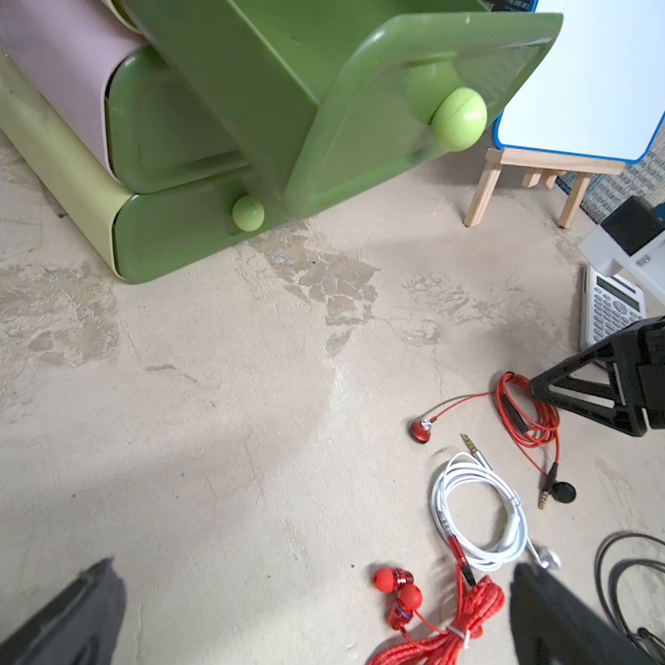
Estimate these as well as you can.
What left-right and up-down translation of the end effector aligns it with the top drawer seen at <305, 89>, leaving depth alone? Roughly is fine.
Left: 5 mm, then up: 99 mm.
I need the approach-axis distance from the fingertips to the top drawer seen at <305, 89>. Roughly is fine.
78 mm.
